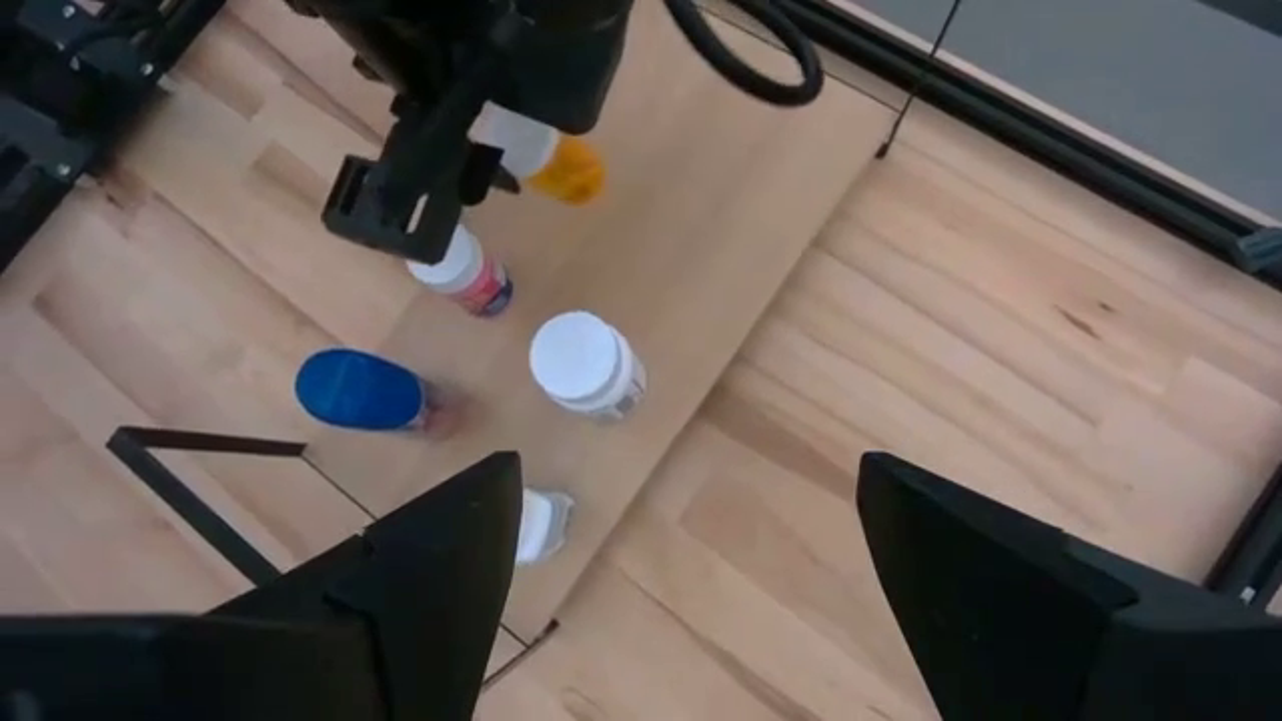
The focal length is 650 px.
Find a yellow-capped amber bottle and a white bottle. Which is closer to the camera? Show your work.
Yellow-capped amber bottle: pixel (553, 163), depth: about 36.7 cm
White bottle: pixel (585, 363), depth: about 31.3 cm
Compare the depths: 31.3 < 36.7
Answer: white bottle
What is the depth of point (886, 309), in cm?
43.5
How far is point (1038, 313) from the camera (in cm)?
42.1
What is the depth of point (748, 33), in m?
0.438
